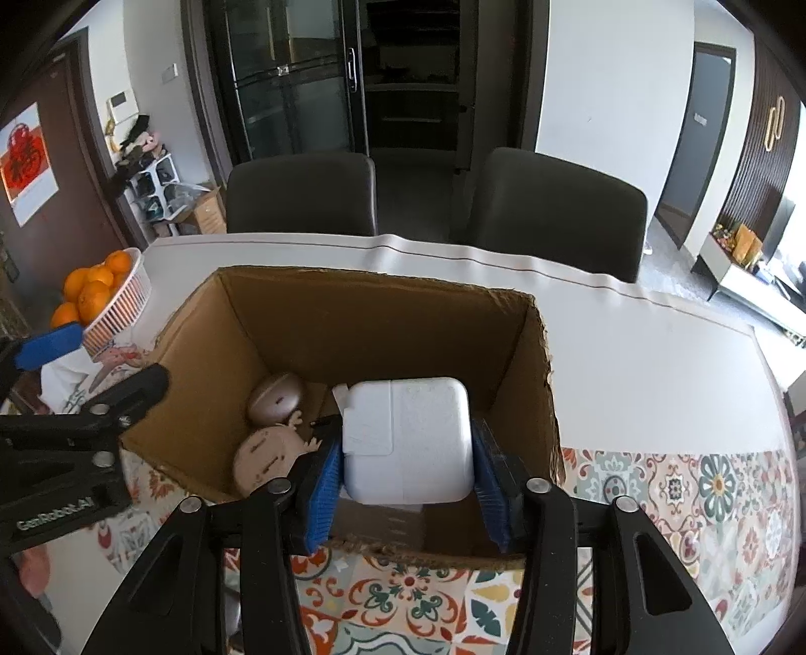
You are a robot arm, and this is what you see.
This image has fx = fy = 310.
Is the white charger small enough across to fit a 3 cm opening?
nope

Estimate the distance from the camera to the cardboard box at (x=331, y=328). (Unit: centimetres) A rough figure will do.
That's 23 cm.

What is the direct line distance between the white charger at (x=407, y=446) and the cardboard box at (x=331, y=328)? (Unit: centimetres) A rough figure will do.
approx 15 cm

